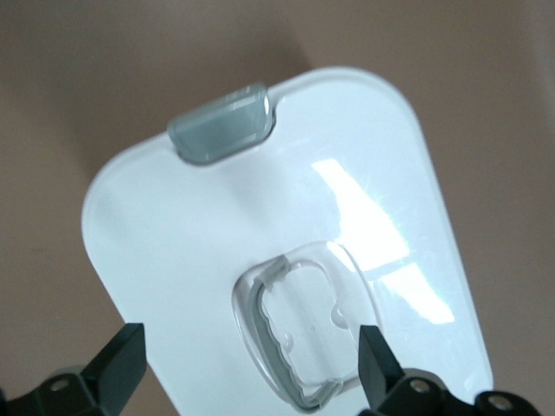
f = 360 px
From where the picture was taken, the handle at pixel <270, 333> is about 0.27m away.
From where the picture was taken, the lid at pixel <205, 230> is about 0.25m away.
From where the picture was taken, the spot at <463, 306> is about 0.28m away.
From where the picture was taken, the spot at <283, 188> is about 0.24m away.
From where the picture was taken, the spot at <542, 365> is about 0.48m away.
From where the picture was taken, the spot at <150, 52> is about 0.34m away.
